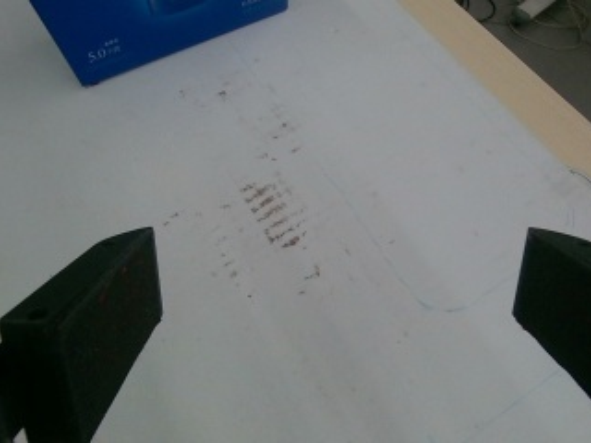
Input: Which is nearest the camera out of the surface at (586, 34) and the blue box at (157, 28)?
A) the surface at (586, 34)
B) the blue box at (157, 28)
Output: B
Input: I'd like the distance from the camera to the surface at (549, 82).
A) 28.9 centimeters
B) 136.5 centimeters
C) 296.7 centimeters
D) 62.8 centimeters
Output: B
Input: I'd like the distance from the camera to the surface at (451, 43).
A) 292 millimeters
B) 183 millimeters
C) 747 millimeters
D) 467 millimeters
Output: D
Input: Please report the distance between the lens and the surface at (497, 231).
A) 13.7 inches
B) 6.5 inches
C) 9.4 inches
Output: A
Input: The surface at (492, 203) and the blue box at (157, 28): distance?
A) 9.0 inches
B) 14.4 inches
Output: B
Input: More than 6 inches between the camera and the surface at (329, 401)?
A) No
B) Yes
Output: B
